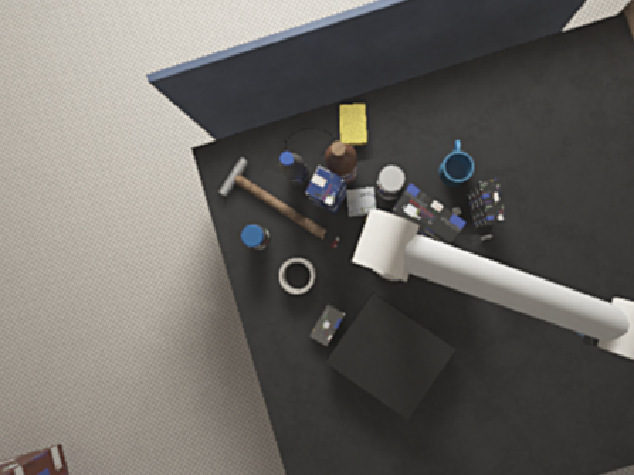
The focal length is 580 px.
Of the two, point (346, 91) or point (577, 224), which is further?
point (346, 91)

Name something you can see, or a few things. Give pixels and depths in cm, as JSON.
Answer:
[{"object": "box", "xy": [326, 325], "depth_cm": 152.7}, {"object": "mug", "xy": [455, 168], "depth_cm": 155.1}, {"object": "jar", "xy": [390, 182], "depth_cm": 142.9}]

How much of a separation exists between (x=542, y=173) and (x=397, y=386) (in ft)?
2.22

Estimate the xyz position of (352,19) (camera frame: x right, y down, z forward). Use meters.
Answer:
(0.086, -0.527, 1.411)

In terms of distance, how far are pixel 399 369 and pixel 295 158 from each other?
1.926 feet

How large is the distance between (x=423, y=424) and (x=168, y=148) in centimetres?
147.6

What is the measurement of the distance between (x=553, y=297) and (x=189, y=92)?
106.0 centimetres

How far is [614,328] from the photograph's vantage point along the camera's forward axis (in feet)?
3.38

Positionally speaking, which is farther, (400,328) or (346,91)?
(346,91)

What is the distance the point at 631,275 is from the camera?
59.13 inches

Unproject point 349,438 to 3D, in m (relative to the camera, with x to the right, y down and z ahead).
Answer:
(0.087, 0.534, 1.539)

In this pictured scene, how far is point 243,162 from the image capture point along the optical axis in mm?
1577

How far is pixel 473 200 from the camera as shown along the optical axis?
1489 mm

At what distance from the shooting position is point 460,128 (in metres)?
1.56

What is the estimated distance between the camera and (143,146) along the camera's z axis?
7.757 feet

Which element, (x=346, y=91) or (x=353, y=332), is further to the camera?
(x=346, y=91)

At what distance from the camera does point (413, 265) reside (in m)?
1.00

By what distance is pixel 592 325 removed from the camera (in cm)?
103.0
